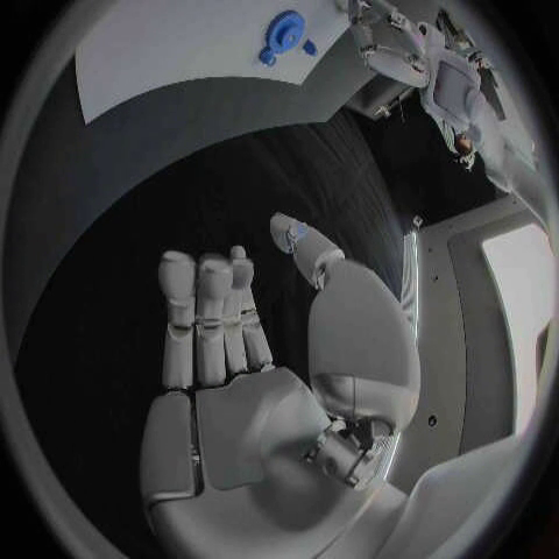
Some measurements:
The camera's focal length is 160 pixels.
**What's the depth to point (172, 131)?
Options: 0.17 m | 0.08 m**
0.17 m

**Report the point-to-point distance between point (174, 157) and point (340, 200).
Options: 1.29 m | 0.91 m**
1.29 m

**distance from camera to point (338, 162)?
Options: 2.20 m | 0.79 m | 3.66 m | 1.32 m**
1.32 m

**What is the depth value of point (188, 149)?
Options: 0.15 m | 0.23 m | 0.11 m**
0.23 m

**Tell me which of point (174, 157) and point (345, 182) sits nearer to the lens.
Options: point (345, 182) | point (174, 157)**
point (174, 157)

